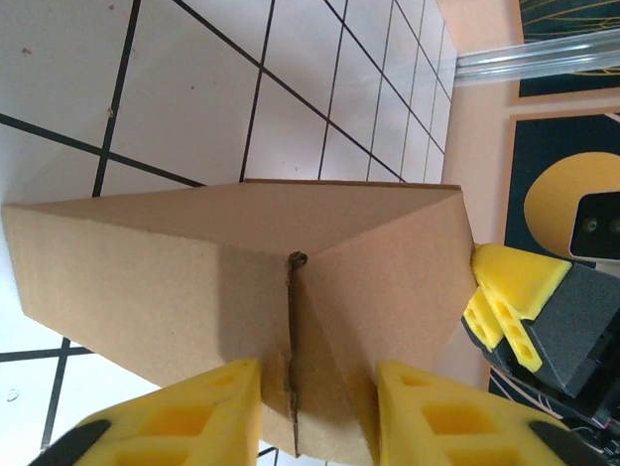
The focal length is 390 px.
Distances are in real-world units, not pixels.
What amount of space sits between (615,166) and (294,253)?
2.384 ft

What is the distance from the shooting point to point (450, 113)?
757mm

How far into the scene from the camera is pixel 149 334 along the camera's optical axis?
0.12 metres

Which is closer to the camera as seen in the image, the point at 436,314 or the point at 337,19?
the point at 436,314

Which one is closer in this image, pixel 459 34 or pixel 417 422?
pixel 417 422

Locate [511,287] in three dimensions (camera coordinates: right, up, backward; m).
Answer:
(0.092, -0.025, -0.179)

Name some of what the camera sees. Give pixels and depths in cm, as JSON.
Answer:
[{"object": "paper box", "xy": [242, 281], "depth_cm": 9.3}]

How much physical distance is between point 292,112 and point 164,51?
0.408ft

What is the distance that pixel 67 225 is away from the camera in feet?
0.45

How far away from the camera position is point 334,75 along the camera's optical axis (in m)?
0.38

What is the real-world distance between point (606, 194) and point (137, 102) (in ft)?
0.90

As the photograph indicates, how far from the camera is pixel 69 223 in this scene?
0.448 ft

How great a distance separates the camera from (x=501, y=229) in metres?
0.68

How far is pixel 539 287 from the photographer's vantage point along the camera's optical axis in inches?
6.84

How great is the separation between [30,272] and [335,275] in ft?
0.46

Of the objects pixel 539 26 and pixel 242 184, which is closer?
pixel 242 184

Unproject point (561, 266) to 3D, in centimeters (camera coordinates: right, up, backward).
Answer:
(11.3, -1.5, -17.5)

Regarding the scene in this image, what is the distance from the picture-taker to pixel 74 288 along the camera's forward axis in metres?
0.15
